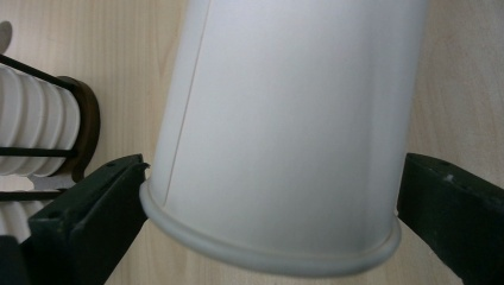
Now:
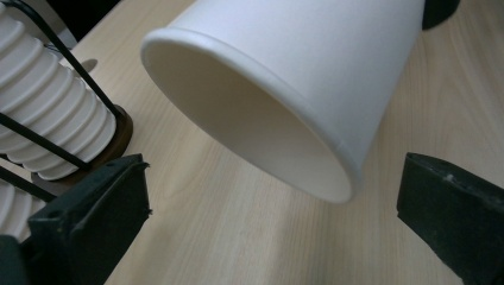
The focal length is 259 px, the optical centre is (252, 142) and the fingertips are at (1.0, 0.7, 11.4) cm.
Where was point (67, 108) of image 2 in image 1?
[15, 109]
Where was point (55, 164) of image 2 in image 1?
[42, 163]
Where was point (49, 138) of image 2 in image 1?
[18, 145]
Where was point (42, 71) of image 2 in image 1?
out of view
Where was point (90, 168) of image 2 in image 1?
[77, 152]
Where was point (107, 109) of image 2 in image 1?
[57, 87]
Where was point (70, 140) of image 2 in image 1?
[41, 137]
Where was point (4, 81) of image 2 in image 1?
out of view
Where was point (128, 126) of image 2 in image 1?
[89, 96]
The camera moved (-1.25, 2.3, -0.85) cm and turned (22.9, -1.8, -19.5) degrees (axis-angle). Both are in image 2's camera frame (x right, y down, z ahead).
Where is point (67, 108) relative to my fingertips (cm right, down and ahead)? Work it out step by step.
In image 1: (15, 109)
Lens distortion: small
Without the rotation = (15, 109) rotated by (-22.9, 1.8, 19.5) degrees = (42, 138)
Parallax in y = 138 - 108 = 30 px
Pixels from centre = 138 - 142 = -4 px
Depth = (focal length * move down - pixels from centre * move ahead) / parallax = (259 * 2.3 - (-4) * (-0.85)) / 30 = (595.7 - 3.4) / 30 = 592.3 / 30 = 19.7 cm
Right of the camera ≈ -14.2 cm
Down from the camera ≈ -2.7 cm
From the fingertips = (right, down, depth) - fingertips = (-14.2, -2.7, 19.7) - (1.0, 0.7, 11.4) = (-15.2, -3.4, 8.3) cm
Would closing now pinch that exact spot? no
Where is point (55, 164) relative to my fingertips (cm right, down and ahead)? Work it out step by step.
In image 1: (42, 163)
Lens distortion: small
Without the rotation = (42, 163) rotated by (-22.9, 1.8, 19.5) degrees = (31, 195)
Parallax in y = 195 - 164 = 31 px
Pixels from centre = 195 - 142 = 53 px
Depth = (focal length * move down - pixels from centre * move ahead) / parallax = (259 * 2.3 - 53 * (-0.85)) / 31 = (595.7 - (-45.05)) / 31 = 640.75 / 31 = 20.7 cm
Right of the camera ≈ -15.9 cm
Down from the camera ≈ 1.8 cm
From the fingertips = (right, down, depth) - fingertips = (-15.9, 1.8, 20.7) - (1.0, 0.7, 11.4) = (-16.9, 1.1, 9.3) cm
Would closing now pinch that exact spot? no
